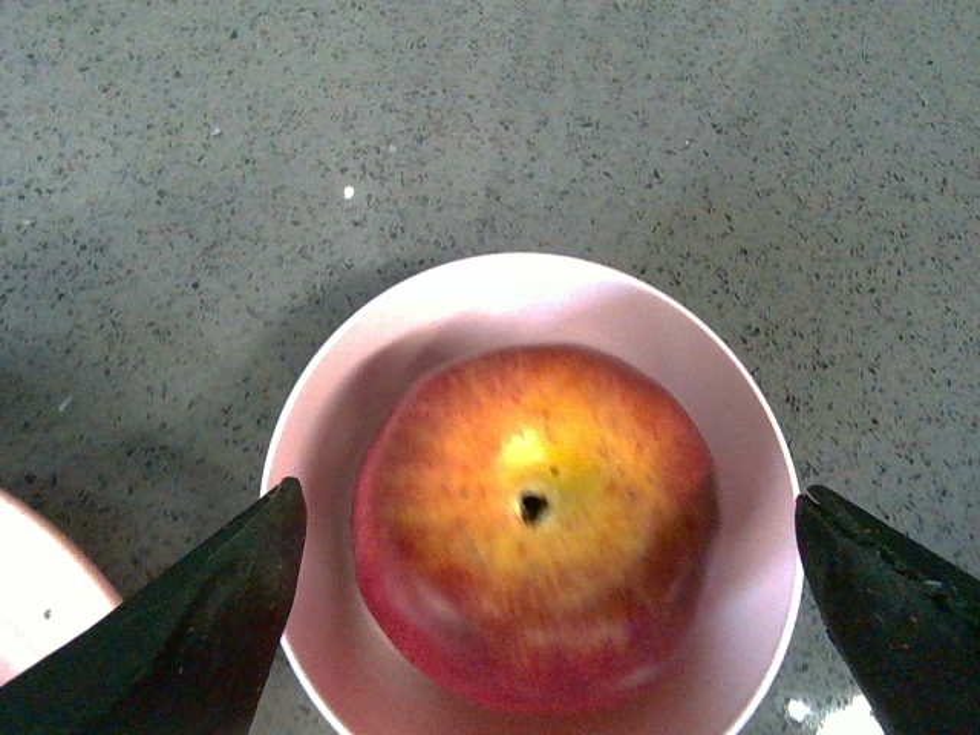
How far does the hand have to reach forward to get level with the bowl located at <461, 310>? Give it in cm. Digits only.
6.1
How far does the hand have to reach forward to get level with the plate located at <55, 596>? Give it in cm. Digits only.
1.7
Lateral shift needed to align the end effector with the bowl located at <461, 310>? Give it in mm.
left 15
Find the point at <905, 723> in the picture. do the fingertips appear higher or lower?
higher
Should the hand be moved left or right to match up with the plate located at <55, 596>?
left
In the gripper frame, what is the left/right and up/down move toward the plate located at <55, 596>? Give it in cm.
left 10.7 and down 4.3
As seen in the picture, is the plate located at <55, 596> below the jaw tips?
yes
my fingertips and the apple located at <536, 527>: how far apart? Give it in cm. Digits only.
0.4
